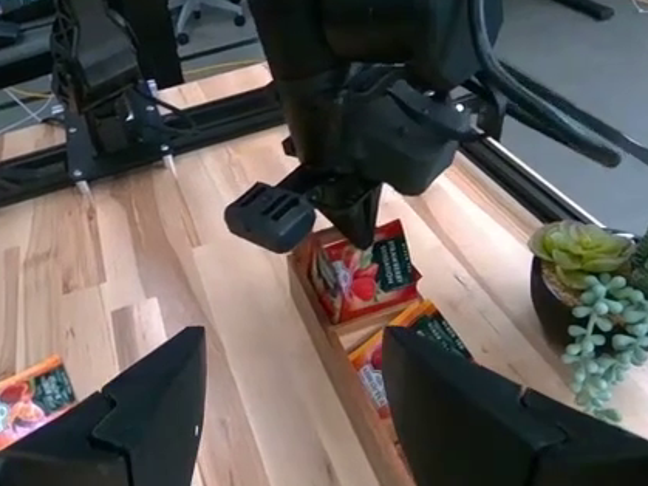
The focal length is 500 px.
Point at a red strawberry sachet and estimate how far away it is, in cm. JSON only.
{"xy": [364, 280], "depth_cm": 35.5}
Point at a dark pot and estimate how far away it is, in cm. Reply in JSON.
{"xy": [552, 311], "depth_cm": 34.9}
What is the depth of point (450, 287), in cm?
43.0
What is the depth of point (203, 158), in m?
0.615
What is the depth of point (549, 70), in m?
2.328
